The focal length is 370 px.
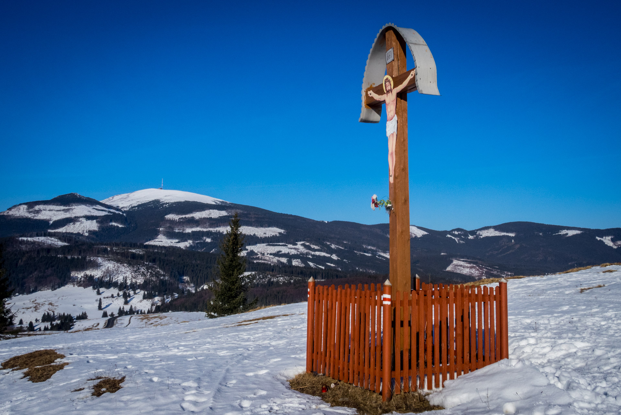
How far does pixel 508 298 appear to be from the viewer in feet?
50.4

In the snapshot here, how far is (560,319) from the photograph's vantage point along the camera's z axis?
9.31m

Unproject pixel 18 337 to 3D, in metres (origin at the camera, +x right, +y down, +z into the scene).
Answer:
(-19.32, 8.55, 24.73)

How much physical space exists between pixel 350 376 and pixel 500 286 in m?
3.23

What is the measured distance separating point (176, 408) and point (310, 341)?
9.08 feet

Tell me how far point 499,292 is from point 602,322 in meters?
3.63

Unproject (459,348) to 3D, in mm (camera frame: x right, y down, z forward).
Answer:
(2626, 2478, 6590)

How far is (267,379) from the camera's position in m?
7.47

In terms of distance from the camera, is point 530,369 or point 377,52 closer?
point 530,369

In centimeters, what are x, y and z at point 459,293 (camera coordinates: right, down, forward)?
(265, 152, 665)

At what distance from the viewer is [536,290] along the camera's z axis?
52.6ft

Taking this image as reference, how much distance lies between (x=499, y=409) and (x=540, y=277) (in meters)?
18.4

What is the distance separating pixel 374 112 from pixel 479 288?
440 centimetres

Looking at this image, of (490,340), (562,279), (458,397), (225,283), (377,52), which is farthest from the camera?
(225,283)

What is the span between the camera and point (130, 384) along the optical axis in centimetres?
705

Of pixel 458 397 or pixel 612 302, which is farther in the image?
pixel 612 302

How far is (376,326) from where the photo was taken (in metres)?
6.50

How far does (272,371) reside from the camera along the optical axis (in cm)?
805

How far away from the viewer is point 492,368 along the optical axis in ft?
21.5

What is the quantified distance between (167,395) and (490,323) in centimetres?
589

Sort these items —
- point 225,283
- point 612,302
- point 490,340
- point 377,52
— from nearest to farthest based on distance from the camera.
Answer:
point 490,340 < point 377,52 < point 612,302 < point 225,283

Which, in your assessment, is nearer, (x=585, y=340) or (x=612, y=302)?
(x=585, y=340)

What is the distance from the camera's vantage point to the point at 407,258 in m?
6.88
